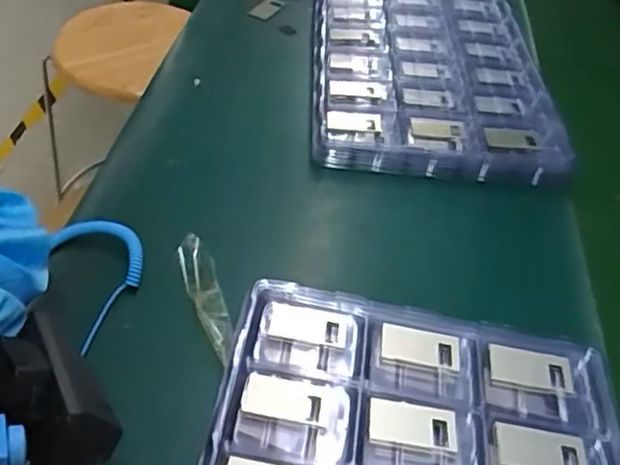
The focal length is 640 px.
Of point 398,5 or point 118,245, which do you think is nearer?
point 118,245

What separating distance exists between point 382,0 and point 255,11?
0.134 meters

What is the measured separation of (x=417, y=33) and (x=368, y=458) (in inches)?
17.23

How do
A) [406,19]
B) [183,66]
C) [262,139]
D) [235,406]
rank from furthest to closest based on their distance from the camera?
[406,19] → [183,66] → [262,139] → [235,406]

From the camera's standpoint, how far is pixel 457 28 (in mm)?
648

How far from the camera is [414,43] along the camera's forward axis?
0.621 m

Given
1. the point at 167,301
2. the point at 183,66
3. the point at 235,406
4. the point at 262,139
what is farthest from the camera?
the point at 183,66

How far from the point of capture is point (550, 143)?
53.8cm

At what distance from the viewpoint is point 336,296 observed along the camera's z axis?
1.262ft

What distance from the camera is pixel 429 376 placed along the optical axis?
374 mm

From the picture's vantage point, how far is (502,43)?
641mm

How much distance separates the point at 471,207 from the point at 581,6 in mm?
769

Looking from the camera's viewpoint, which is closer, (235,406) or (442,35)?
(235,406)

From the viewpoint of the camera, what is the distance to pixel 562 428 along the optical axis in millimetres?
354

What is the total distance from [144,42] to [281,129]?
617 millimetres

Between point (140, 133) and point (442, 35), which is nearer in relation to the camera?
point (140, 133)

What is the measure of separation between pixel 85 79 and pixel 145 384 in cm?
74.3

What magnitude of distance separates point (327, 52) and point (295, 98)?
2.92 inches

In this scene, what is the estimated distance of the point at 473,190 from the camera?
0.514 metres

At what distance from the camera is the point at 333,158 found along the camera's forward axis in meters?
0.504

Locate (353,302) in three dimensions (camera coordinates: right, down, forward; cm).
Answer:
(2.5, 4.0, 38.4)

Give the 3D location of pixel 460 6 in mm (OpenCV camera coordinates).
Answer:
(162, -244, 686)

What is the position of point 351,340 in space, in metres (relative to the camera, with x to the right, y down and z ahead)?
(0.023, 0.060, 0.372)
